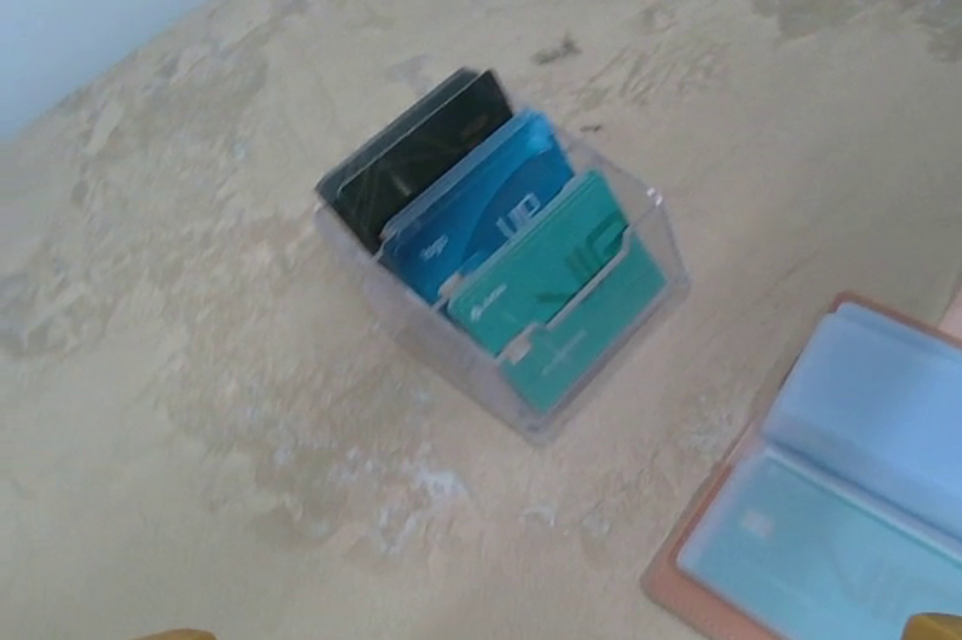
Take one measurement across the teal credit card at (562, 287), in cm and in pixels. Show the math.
Physical span ~ 6.2 cm
Edges: (516, 237), (615, 343)
Span in the image = sqrt((615 - 516)**2 + (343 - 237)**2) = 145 px
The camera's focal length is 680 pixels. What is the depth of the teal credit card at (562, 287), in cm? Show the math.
Distance from the camera = focal length * physical span / span in the image = 680 * 6.2 / 145 = 29.1 cm
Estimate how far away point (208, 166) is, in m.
0.394
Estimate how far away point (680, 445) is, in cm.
27.3
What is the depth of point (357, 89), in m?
0.414
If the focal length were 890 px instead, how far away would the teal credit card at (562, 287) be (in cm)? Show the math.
Distance from the camera = focal length * physical span / span in the image = 890 * 6.2 / 145 = 38.1 cm
